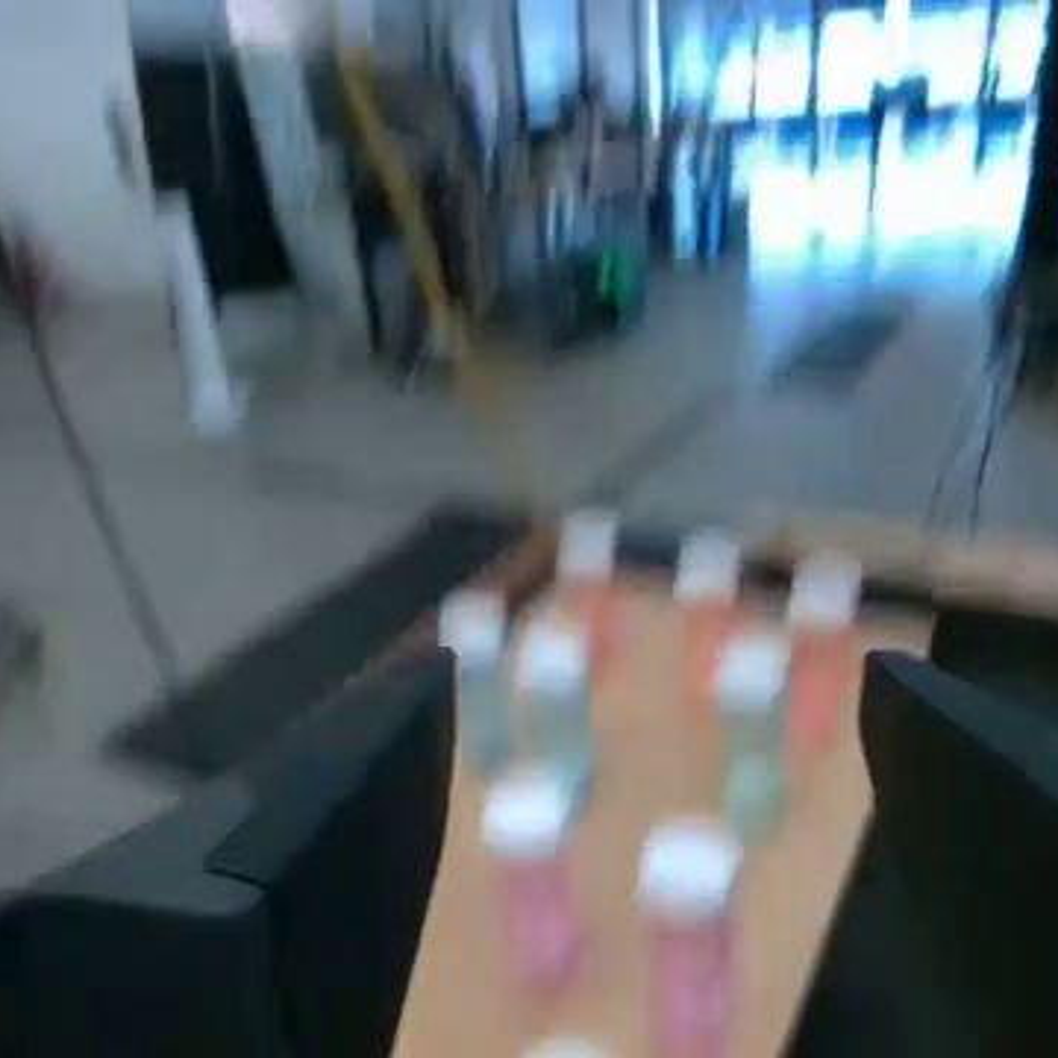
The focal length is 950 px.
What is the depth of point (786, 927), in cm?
31.0
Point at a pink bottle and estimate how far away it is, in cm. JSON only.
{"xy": [827, 589], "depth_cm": 38.7}
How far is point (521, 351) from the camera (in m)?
4.738
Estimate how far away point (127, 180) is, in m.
4.891
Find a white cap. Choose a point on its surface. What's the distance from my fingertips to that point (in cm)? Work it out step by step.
Where the fingertips would meet: pixel (651, 705), depth: about 11.0 cm
White cap: pixel (689, 853), depth: about 25.9 cm
Forward = object depth - fingertip depth = 25.9 - 11.0 = 14.9 cm
Right of the fingertips: about 2.4 cm
Down from the fingertips: about 6.7 cm
Distance = sqrt(forward^2 + right^2 + down^2) = sqrt(14.9^2 + 2.4^2 + 6.7^2) = 16.5 cm
